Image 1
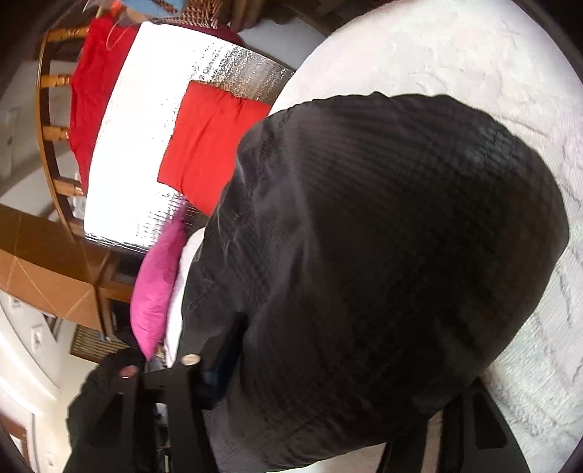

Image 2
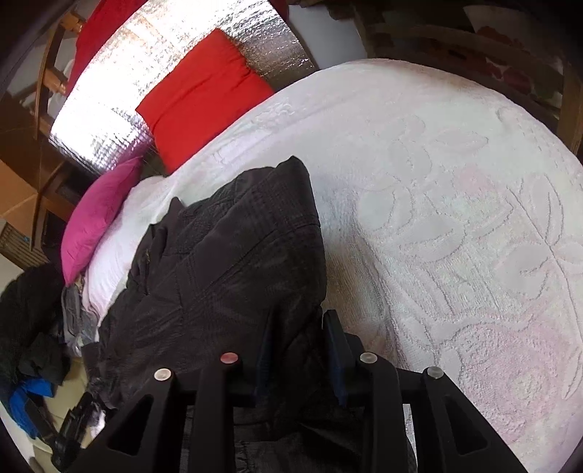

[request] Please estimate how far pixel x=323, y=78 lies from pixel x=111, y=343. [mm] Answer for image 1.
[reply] 1358
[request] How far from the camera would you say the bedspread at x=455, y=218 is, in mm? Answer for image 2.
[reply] 117
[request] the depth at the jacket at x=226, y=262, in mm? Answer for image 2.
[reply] 144
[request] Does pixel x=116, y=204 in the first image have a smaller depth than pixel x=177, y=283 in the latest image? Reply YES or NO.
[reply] NO
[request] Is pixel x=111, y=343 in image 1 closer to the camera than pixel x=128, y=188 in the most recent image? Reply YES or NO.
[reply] NO
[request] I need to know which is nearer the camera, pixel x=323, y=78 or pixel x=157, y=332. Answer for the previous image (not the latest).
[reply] pixel x=323, y=78
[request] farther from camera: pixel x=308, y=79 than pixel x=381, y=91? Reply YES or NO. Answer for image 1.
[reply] YES
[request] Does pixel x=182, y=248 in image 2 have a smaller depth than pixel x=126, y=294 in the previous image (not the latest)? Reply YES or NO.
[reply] YES
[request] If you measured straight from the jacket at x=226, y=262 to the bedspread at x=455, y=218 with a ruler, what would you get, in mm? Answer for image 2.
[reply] 155
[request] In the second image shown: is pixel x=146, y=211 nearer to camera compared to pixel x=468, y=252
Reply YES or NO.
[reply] NO
